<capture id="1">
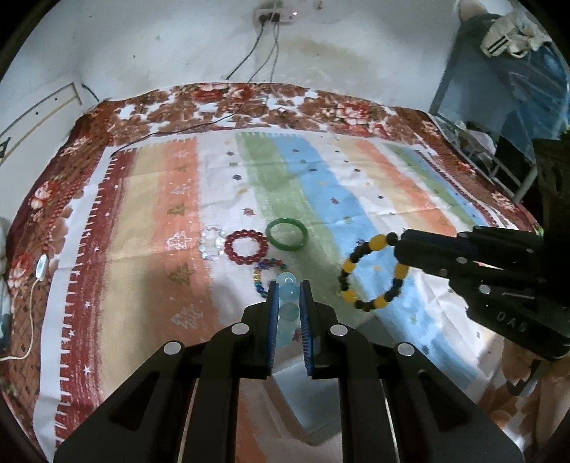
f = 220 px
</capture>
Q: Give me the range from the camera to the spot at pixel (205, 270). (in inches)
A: 12.0
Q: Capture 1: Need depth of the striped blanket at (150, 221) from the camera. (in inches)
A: 13.4
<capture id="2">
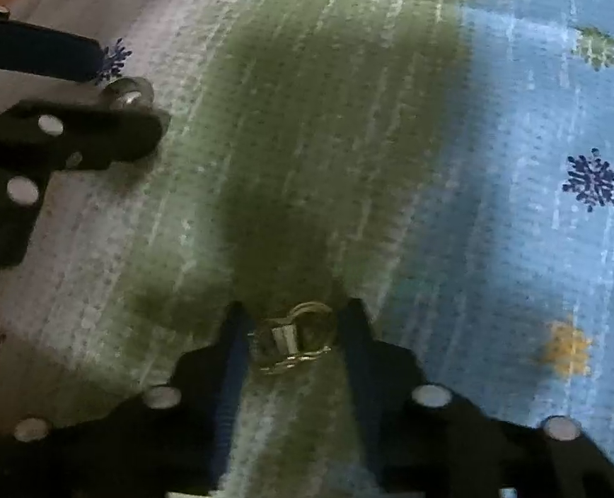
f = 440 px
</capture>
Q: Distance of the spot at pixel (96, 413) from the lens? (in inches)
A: 4.7
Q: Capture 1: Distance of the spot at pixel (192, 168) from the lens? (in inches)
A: 18.2
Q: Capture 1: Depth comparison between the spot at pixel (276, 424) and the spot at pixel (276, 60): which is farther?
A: spot at pixel (276, 60)
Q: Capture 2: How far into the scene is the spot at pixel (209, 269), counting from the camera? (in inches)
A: 5.0
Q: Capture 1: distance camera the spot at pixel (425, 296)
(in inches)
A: 13.1
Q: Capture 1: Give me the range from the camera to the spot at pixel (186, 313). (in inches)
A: 9.9
